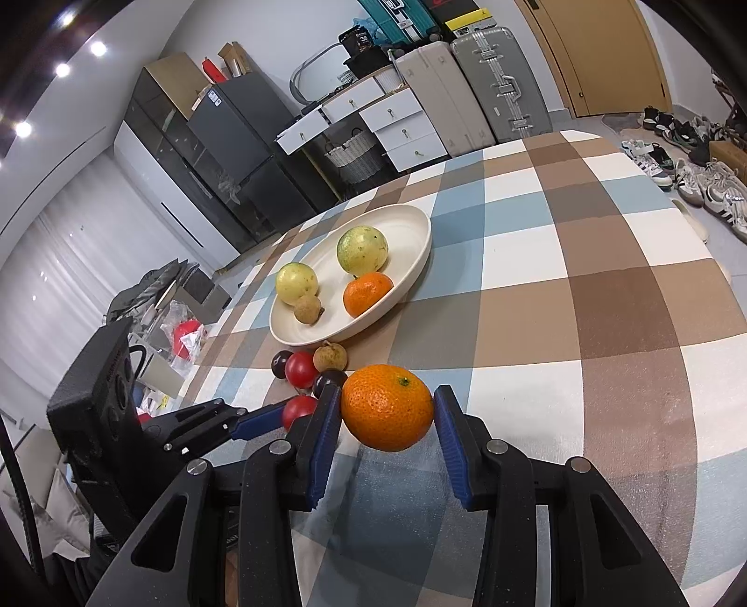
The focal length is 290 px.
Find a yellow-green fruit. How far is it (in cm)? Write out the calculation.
Pixel: (362, 247)
Opposite edges: (337, 257), (386, 242)
Size in pixels = sqrt((386 - 337)**2 + (257 - 242)**2) = 51 px
Physical size ~ 4.7 cm
Depth = focal length * physical size / size in pixels = 290 * 4.7 / 51 = 26.7 cm
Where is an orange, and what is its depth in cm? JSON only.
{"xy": [387, 405], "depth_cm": 10.7}
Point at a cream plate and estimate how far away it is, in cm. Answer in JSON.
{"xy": [403, 224], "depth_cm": 30.9}
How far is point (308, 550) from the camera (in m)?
0.13
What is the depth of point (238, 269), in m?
2.74
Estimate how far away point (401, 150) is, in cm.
150.2
